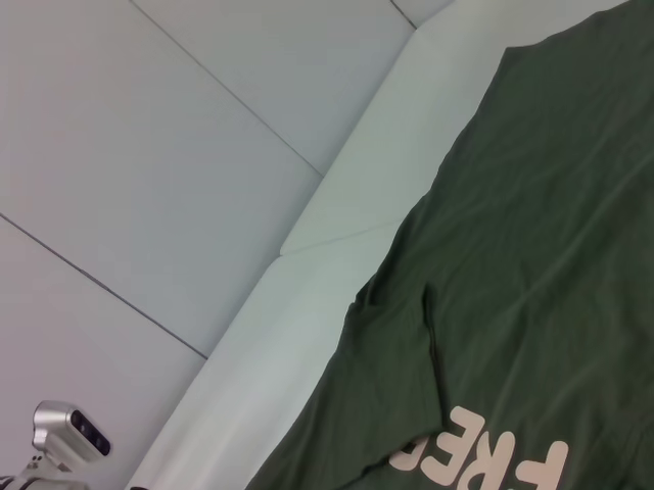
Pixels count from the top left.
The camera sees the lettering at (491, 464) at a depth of 15.1in.
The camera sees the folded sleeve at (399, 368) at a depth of 20.7in.
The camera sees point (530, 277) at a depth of 18.7in.
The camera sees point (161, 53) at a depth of 40.1in.
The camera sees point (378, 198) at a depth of 33.6in.
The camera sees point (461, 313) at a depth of 20.3in.
